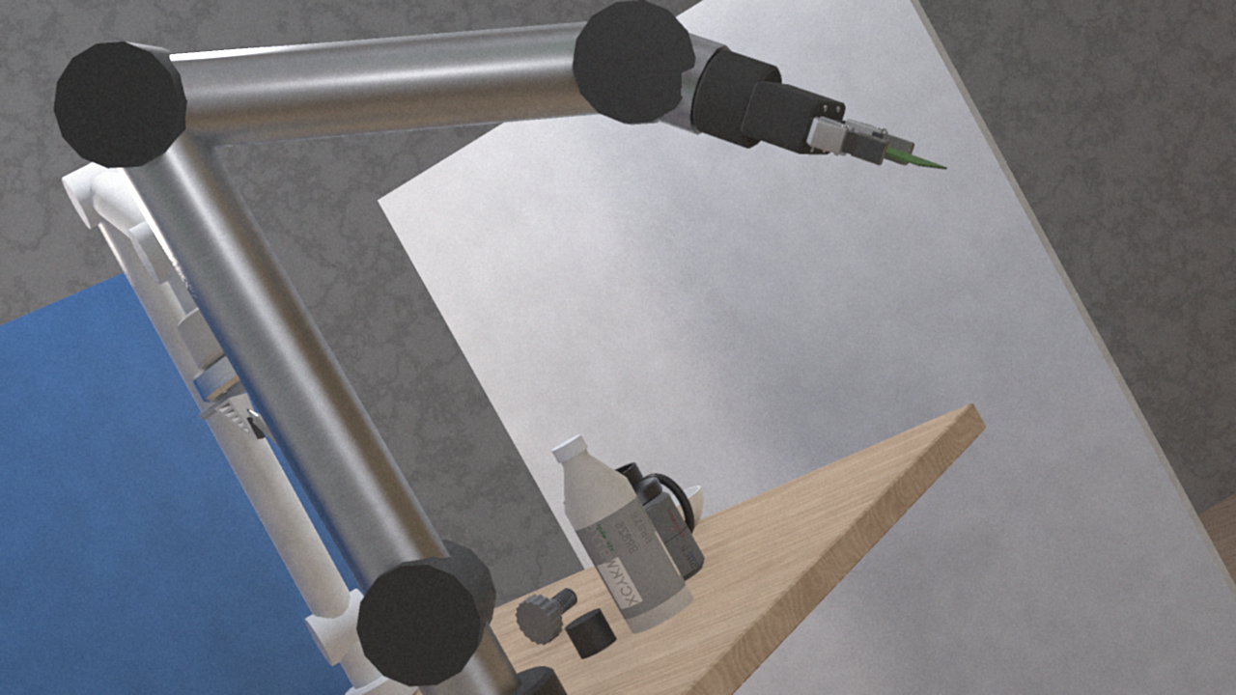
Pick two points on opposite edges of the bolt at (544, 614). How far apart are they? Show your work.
Physical size ~ 6.5 cm
Edge pixels: (522, 631), (575, 593)
Size in pixels = sqrt((575 - 522)**2 + (631 - 593)**2) = 65 px
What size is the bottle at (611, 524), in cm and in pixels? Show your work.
Physical size ~ 18.0 cm
Edge pixels: (565, 441), (665, 620)
Size in pixels = sqrt((665 - 565)**2 + (620 - 441)**2) = 205 px
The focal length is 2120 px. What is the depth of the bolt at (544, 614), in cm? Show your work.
Distance from the camera = focal length * physical size / size in pixels = 2120 * 6.5 / 65 = 212.0 cm
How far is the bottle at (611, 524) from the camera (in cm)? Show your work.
Distance from the camera = focal length * physical size / size in pixels = 2120 * 18.0 / 205 = 186.1 cm
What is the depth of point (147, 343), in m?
2.477
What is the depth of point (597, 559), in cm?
187.6
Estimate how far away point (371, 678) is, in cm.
218.4
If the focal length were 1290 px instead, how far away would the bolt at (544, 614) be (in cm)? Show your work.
Distance from the camera = focal length * physical size / size in pixels = 1290 * 6.5 / 65 = 129.0 cm
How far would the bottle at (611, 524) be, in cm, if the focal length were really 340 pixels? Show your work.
Distance from the camera = focal length * physical size / size in pixels = 340 * 18.0 / 205 = 29.9 cm
